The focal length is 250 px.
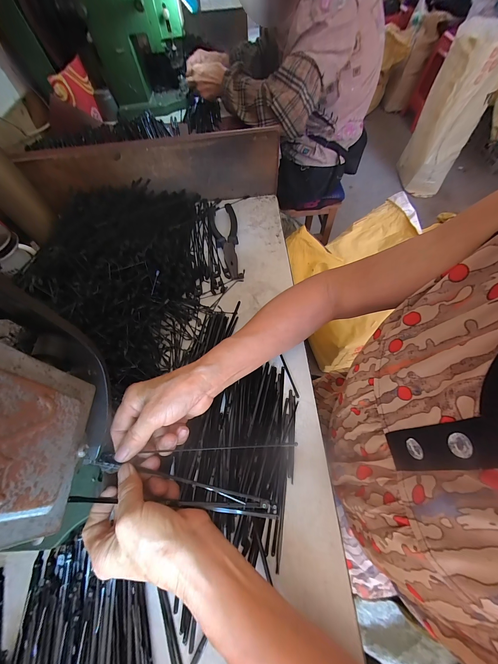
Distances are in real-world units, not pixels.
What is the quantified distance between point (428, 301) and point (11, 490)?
29.9cm

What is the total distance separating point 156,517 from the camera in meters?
0.190

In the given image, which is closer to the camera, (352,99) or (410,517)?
(410,517)

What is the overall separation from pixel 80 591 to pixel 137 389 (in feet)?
0.622

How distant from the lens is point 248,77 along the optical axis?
25.44 inches

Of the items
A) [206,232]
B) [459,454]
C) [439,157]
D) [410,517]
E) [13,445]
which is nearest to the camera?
[13,445]

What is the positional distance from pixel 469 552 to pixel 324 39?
883 mm

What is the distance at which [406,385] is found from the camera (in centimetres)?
21.0

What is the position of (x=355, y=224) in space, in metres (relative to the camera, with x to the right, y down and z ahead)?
(0.405, -0.411, 0.941)

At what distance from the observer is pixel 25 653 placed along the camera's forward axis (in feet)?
0.702

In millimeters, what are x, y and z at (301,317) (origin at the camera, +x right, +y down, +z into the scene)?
(63, -17, 296)

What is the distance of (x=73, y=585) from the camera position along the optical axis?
0.231 metres

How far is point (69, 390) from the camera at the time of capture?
0.543ft

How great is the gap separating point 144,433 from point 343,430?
0.739 ft

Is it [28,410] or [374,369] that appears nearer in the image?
[28,410]

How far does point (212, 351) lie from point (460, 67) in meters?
1.907

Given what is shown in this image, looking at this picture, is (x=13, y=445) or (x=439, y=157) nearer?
(x=13, y=445)

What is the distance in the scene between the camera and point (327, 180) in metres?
0.857

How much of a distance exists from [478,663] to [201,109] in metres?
1.130

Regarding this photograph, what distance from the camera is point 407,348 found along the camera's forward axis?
0.216m

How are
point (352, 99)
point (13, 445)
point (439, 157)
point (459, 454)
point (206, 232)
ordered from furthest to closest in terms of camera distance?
1. point (439, 157)
2. point (352, 99)
3. point (206, 232)
4. point (459, 454)
5. point (13, 445)

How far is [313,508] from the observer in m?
0.262

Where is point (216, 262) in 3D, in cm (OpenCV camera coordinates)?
(-5.8, -12.5, 44.4)
